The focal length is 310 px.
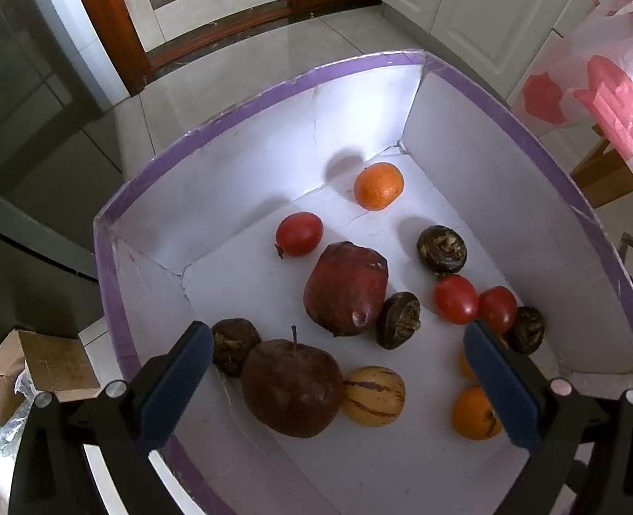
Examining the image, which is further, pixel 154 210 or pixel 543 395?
pixel 154 210

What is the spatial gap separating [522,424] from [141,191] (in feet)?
0.64

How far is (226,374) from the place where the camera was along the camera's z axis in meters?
0.21

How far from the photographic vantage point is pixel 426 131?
0.23m

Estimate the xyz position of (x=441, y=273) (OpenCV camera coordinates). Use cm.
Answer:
(10.1, 1.4, 23.4)

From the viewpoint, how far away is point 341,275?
198 millimetres

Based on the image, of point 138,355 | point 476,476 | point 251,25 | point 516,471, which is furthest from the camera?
point 251,25

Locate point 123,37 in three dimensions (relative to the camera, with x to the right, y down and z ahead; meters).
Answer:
(-0.723, -0.768, 0.723)

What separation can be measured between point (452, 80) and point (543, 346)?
24.6cm

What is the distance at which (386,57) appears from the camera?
0.17 metres

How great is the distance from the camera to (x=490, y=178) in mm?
202

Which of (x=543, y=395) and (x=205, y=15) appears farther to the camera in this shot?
(x=205, y=15)

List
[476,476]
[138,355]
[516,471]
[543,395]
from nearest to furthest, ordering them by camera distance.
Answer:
[543,395] → [138,355] → [516,471] → [476,476]

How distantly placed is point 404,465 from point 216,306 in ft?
0.66

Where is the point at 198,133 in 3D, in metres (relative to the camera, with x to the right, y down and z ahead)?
(-0.066, -0.067, 0.150)

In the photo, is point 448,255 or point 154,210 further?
point 448,255

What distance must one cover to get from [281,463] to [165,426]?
15.8 centimetres

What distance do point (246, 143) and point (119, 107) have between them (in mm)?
1133

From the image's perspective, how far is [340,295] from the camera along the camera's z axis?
0.635 feet

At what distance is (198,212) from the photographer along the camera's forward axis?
0.662 feet

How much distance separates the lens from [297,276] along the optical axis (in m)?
0.24

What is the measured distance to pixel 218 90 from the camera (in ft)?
2.96
